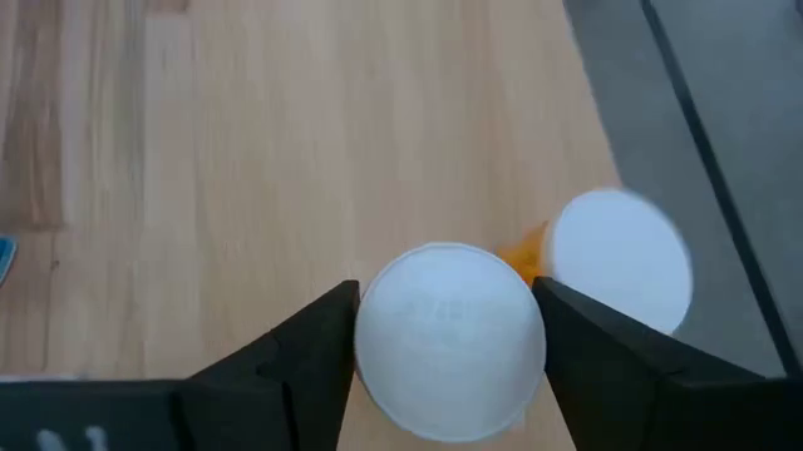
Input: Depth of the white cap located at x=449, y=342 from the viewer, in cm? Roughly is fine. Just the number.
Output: 9
